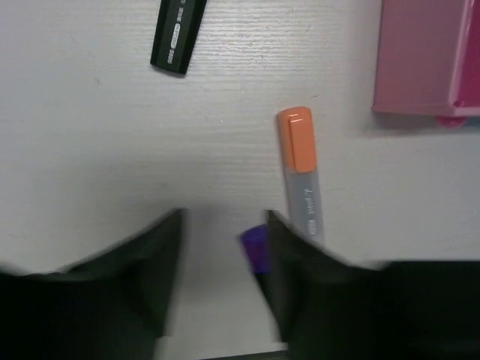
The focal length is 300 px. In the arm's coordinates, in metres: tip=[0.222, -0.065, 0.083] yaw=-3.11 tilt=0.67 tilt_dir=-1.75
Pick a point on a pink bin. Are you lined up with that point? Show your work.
Pink bin: at (429, 52)
Going straight down, the gripper lands at: (211, 182)
Error right in the picture ≈ 0.120 m
Error up in the picture ≈ 0.085 m
Picture right, in the arm's axes = (cos(yaw), sin(yaw)) = (cos(-3.11), sin(-3.11)) = (-1.000, -0.032)
Picture up, in the arm's axes = (-sin(yaw), cos(yaw)) = (0.032, -1.000)
Move = error right × picture right + error up × picture up = 0.120 × (-1.000, -0.032) + 0.085 × (0.032, -1.000) = (-0.117, -0.089) m
Goal = tip + move = (0.222, -0.065) + (-0.117, -0.089) = (0.105, -0.154) m
Distance to move = √((-0.117)² + (-0.089)²) = 0.147 m
Lined up (within 0.02 m)? 0.147 ≥ 0.02, so no
